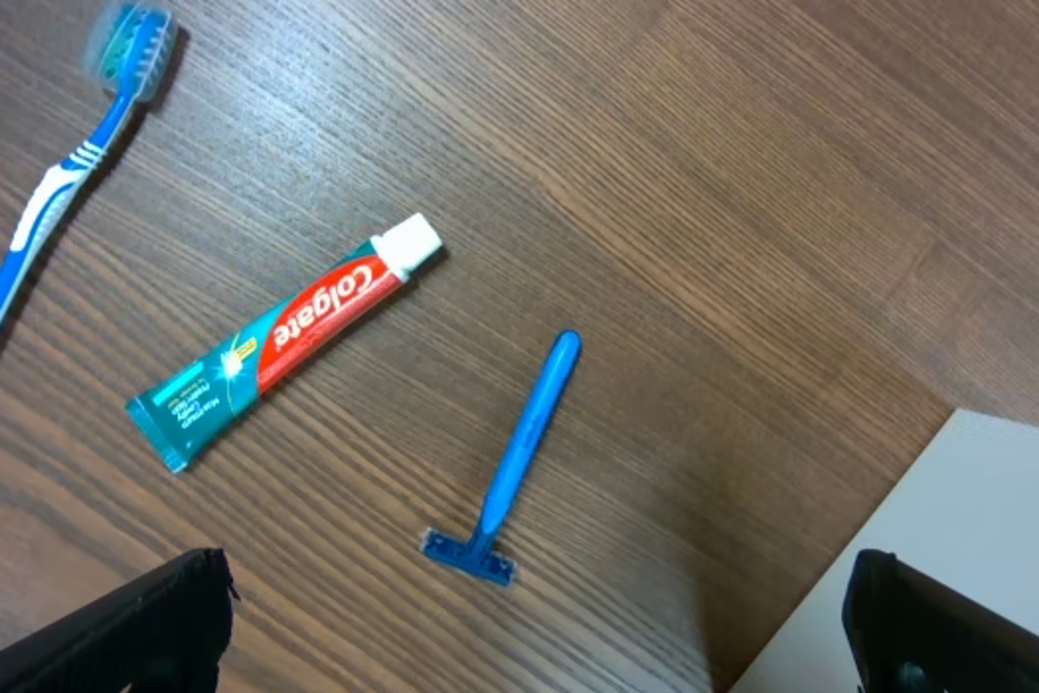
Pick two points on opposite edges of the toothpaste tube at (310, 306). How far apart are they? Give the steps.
Actual size ≈ 14.1 cm
Edges: (151, 440), (419, 215)
Apparent size = √((419 − 151)² + (440 − 215)²) = 350 px
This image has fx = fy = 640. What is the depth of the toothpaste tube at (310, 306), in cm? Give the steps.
Depth = focal length × actual size / apparent size = 640 × 14.1 / 350 = 25.8 cm
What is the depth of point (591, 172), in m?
0.274
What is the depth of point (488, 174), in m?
0.269
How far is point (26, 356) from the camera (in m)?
0.255
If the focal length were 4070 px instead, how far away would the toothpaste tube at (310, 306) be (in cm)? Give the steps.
Depth = focal length × actual size / apparent size = 4070 × 14.1 / 350 = 164.0 cm
